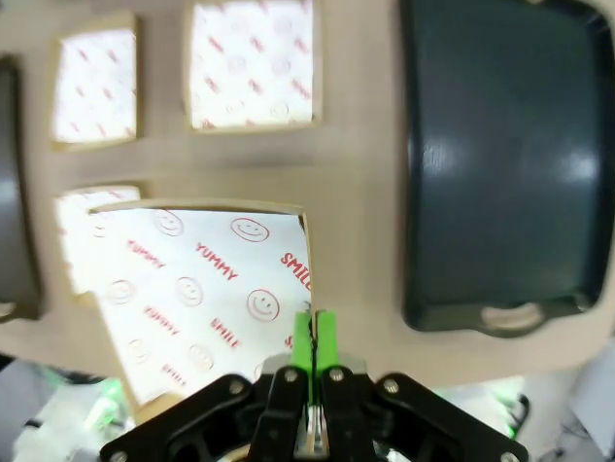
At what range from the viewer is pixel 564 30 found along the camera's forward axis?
28.9 cm

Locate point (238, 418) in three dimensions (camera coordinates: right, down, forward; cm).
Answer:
(-2.1, 5.8, 9.7)

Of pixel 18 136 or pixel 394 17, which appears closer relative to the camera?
pixel 394 17

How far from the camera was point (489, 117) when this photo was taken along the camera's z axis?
323 mm

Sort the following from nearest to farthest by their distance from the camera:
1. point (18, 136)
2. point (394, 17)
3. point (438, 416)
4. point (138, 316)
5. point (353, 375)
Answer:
point (438, 416), point (353, 375), point (138, 316), point (394, 17), point (18, 136)

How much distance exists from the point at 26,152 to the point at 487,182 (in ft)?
1.883

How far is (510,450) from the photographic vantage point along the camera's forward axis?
0.065 m

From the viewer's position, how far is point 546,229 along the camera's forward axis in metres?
0.350

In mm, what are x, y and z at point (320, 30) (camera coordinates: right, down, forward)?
(13, -201, 315)

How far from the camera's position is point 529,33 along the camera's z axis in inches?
11.63

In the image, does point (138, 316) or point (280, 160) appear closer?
point (138, 316)

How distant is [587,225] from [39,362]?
0.854 metres

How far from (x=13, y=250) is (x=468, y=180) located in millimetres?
616

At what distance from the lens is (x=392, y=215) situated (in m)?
0.362

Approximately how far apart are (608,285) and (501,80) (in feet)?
1.092

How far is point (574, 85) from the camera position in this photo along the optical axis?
30.5 cm

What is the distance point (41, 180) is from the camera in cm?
36.9

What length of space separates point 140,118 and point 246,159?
0.435 ft

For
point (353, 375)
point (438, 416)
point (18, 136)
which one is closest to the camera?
point (438, 416)

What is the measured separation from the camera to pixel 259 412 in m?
0.099

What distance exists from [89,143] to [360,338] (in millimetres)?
397

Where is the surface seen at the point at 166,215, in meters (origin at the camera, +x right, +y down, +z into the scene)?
(-0.063, -0.007, 0.150)

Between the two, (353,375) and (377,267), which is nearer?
(353,375)
